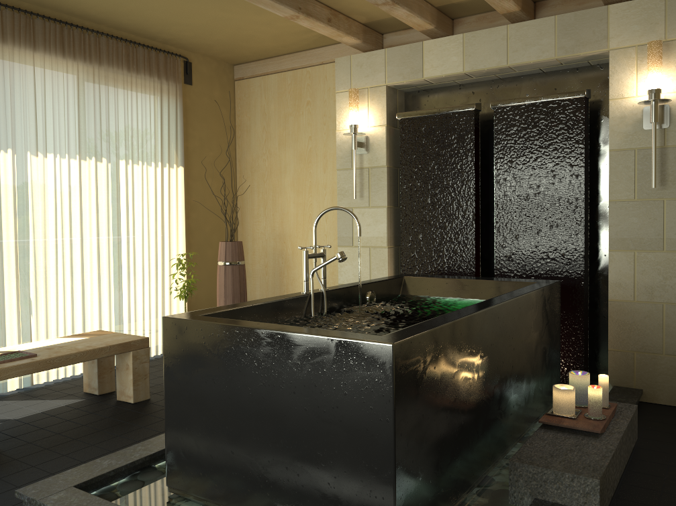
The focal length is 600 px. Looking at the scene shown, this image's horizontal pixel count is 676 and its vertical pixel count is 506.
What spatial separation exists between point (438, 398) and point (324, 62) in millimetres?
3777

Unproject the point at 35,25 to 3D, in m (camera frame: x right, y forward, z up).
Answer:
(-2.09, 4.09, 1.57)

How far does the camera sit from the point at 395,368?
73.0 inches

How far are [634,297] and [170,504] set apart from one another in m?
2.86

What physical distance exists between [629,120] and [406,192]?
1562 mm

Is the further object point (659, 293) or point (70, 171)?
point (70, 171)

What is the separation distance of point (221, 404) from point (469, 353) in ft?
3.24

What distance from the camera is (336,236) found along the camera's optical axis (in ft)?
17.1

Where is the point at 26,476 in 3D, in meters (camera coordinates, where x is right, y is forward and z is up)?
(-1.40, 2.69, -1.01)

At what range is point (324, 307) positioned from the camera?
321cm

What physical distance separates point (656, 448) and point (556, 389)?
2.27ft

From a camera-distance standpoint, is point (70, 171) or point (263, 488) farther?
point (70, 171)

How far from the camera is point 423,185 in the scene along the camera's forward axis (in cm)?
438

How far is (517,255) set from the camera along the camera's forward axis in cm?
402

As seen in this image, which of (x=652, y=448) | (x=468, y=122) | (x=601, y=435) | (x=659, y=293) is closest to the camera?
(x=601, y=435)

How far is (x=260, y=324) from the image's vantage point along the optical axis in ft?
7.29

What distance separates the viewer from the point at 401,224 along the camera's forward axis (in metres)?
4.50

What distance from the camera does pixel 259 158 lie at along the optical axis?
18.5 ft

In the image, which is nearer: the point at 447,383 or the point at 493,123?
the point at 447,383

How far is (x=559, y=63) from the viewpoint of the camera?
3.91 metres

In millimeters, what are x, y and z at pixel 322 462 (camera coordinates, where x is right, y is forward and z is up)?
(-52, 2017, -705)

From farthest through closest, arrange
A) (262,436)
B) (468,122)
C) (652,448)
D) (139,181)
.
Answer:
(139,181)
(468,122)
(652,448)
(262,436)

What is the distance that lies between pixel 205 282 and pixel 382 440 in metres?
3.88
